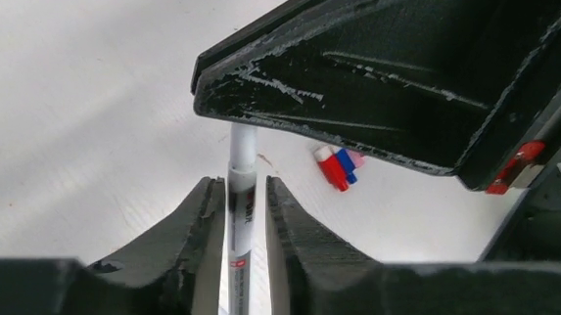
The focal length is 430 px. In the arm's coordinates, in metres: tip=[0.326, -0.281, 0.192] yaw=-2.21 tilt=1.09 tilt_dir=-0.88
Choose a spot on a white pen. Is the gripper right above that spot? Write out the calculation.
White pen: at (244, 133)
Where the gripper would land: (148, 192)
Offset right in the image ≈ -0.012 m, ignoring height (the point only appears right of the landing spot because of the viewpoint)
Offset up in the image ≈ 0.014 m
Image right, in the arm's axes = (cos(yaw), sin(yaw)) = (cos(-2.21), sin(-2.21)) = (-0.597, -0.803)
Image up, in the arm's axes = (-sin(yaw), cos(yaw)) = (0.803, -0.597)
Move = offset right · image right + offset up · image up = -0.012 · (-0.597, -0.803) + 0.014 · (0.803, -0.597) = (0.018, 0.001) m
Target = tip + move = (0.326, -0.281) + (0.018, 0.001) = (0.344, -0.280) m
Length of the move = √(0.018² + 0.001²) = 0.018 m
Lined up (within 0.02 m)? 0.018 < 0.02, so yes
